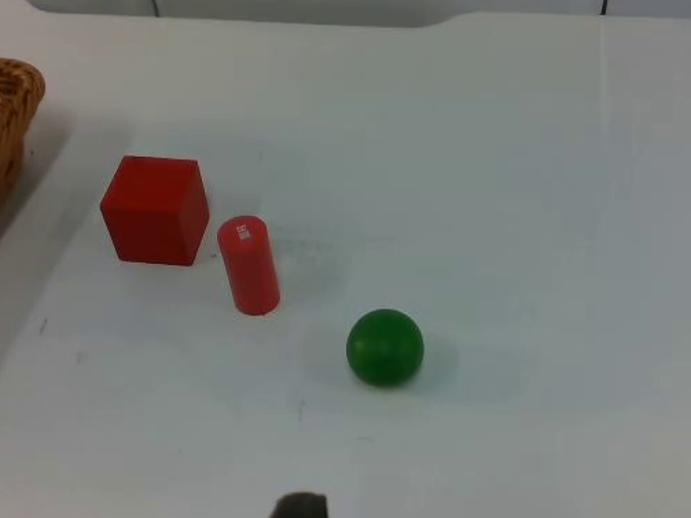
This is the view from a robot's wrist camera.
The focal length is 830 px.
If the image is revealed gradually from the bottom up, which of the red block at (x=155, y=213) or the ball appears last?
The red block
Counting pixel columns from the left edge, does the ball sit in a higher-numbered column than the red block at (x=155, y=213)?
Yes
Seen from the camera, does reaching the ball from its left put the hand between the red block at (x=155, y=213) and the ball?
Yes
